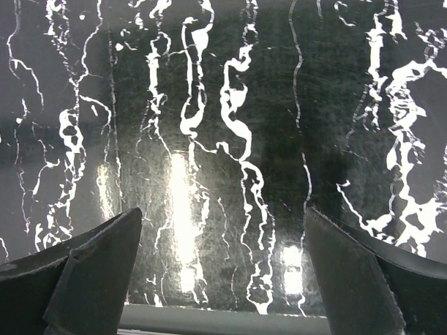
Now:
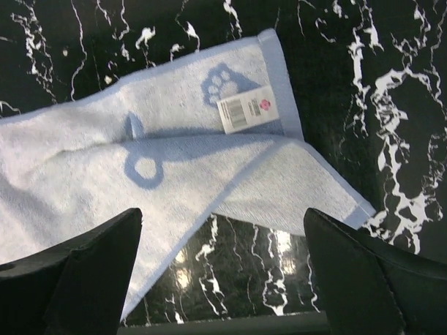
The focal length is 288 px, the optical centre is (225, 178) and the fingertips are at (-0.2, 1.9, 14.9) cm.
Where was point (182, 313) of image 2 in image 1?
[162, 296]
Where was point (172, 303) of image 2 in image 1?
[153, 284]
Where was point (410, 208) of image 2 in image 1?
[418, 214]
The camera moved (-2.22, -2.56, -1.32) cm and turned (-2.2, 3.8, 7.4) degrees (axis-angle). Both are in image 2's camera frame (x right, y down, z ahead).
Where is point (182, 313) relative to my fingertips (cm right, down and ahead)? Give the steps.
Match in image 1: (162, 296)
Lens distortion: small
Without the rotation = (162, 296) rotated by (2.2, -3.8, -7.4) degrees = (158, 293)
Parallax in x = 158 - 182 = -24 px
Pixels from centre = 158 - 225 = -67 px
Depth = (focal length * move right - pixels from centre * move ahead) / parallax = (288 * (-2.22) - (-67) * (-1.32)) / (-24) = (-639.36 - 88.44) / (-24) = -727.8 / (-24) = 30.3 cm
Right of the camera = (x - centre x) * depth / focal length = (182 - 225) * 30.3 / 288 = -4.5 cm
Down from the camera = (y - centre y) * depth / focal length = (313 - 178) * 30.3 / 288 = 14.2 cm
Offset = (right, down, depth) - fingertips = (-4.5, 14.2, 30.3) - (-0.2, 1.9, 14.9) = (-4.3, 12.3, 15.4) cm
Would the fingertips close on that exact spot? no
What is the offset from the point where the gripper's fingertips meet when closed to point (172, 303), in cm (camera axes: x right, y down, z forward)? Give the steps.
Match in image 1: (153, 284)
Lens distortion: small
Without the rotation = (153, 284) rotated by (2.2, -3.8, -7.4) degrees = (147, 283)
Parallax in x = 147 - 172 = -25 px
Pixels from centre = 147 - 225 = -78 px
Depth = (focal length * move right - pixels from centre * move ahead) / parallax = (288 * (-2.22) - (-78) * (-1.32)) / (-25) = (-639.36 - 102.96) / (-25) = -742.32 / (-25) = 29.7 cm
Right of the camera = (x - centre x) * depth / focal length = (172 - 225) * 29.7 / 288 = -5.5 cm
Down from the camera = (y - centre y) * depth / focal length = (303 - 178) * 29.7 / 288 = 12.9 cm
Offset = (right, down, depth) - fingertips = (-5.5, 12.9, 29.7) - (-0.2, 1.9, 14.9) = (-5.3, 11.0, 14.8) cm
Would the fingertips close on that exact spot? no
